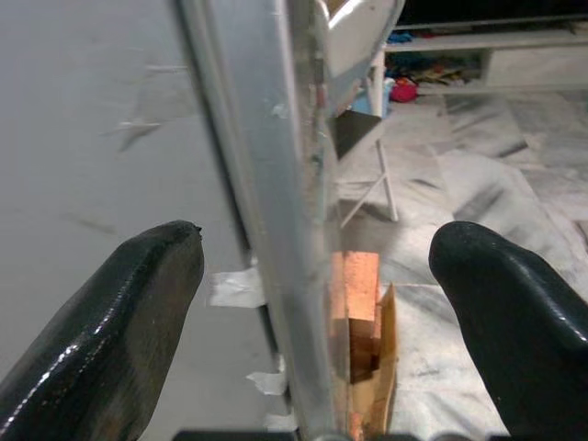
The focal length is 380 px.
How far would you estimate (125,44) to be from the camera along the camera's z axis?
15.6cm

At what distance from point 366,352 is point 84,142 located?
0.783 m

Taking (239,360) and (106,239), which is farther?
(239,360)

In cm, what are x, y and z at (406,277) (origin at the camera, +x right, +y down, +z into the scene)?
(32.4, 17.2, 110.9)

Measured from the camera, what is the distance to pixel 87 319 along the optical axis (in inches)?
2.36

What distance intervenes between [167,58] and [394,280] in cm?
103.3

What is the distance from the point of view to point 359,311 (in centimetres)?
79.1

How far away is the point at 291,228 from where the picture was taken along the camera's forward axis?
0.218 meters

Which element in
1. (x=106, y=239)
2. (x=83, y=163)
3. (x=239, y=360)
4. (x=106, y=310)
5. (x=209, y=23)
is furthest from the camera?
(x=239, y=360)

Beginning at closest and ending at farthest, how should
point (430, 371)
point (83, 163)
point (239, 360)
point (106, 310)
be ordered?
point (106, 310) → point (83, 163) → point (239, 360) → point (430, 371)

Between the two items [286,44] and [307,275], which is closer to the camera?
[286,44]

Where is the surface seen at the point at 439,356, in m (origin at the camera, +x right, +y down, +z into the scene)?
(0.344, 0.331, 0.902)

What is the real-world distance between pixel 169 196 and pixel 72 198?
6.0 centimetres

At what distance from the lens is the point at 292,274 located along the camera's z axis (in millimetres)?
241

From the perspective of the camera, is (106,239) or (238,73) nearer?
(238,73)

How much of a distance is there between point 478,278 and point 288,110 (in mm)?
122

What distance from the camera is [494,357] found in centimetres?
7.7

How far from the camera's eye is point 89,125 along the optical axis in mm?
180

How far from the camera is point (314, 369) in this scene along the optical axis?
310mm

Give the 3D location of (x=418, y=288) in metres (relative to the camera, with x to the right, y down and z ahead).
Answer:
(0.348, 0.196, 1.074)

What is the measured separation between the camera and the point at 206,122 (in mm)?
180

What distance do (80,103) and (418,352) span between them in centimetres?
92.5

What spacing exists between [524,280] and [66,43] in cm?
18.5
